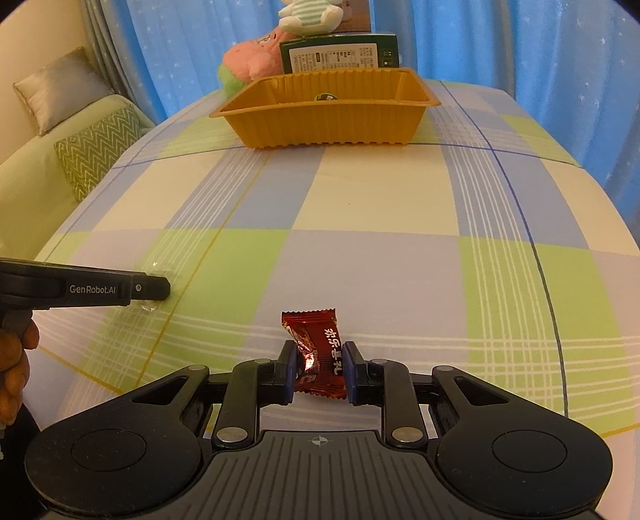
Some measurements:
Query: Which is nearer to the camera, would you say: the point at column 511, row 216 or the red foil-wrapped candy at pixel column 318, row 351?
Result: the red foil-wrapped candy at pixel column 318, row 351
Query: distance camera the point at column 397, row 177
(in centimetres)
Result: 29.9cm
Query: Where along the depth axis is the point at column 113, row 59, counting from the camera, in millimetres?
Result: 914mm
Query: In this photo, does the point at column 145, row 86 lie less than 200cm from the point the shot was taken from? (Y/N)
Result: Y
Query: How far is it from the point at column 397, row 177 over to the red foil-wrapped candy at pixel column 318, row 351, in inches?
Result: 9.0in
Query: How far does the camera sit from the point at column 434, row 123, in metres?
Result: 0.384m
